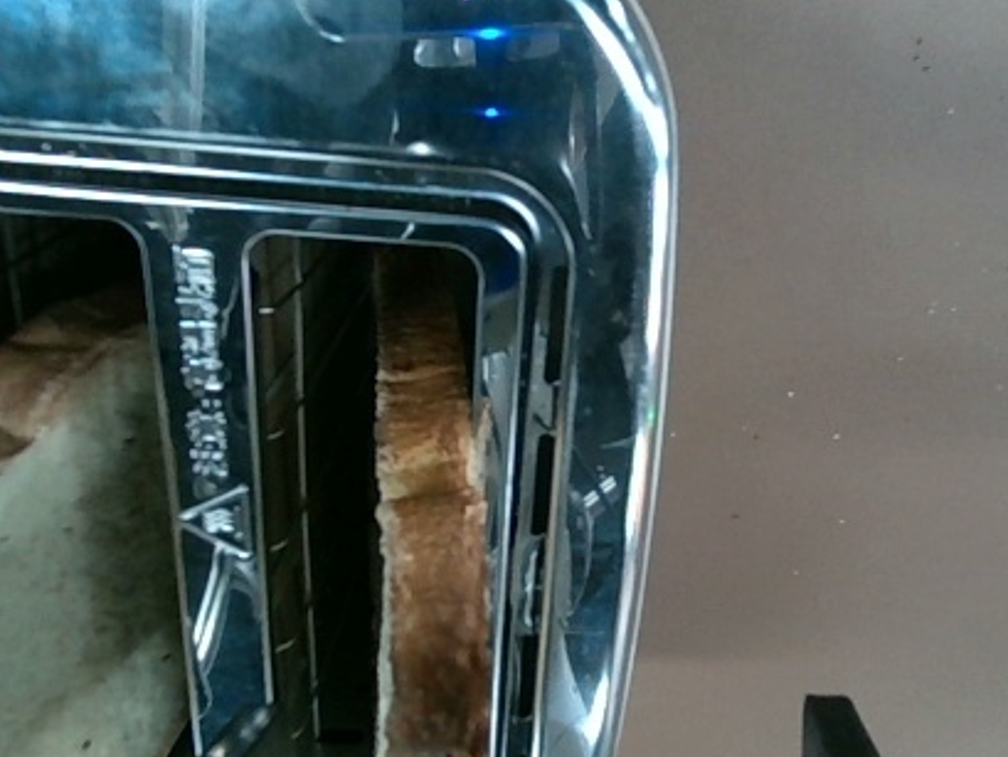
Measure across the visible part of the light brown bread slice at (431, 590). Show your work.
True size ≈ 1.5 cm
Edges: (384, 590), (487, 591)
Size in pixels = √((487 − 384)² + (591 − 590)²) = 103 px
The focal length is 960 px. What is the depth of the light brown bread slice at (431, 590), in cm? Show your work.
Depth = focal length × true size ÷ size in pixels = 960 × 1.5 ÷ 103 = 14.0 cm
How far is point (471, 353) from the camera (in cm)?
16.4
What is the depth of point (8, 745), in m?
0.151
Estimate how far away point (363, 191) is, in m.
0.140
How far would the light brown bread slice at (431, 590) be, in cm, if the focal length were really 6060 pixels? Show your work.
Depth = focal length × true size ÷ size in pixels = 6060 × 1.5 ÷ 103 = 88.3 cm
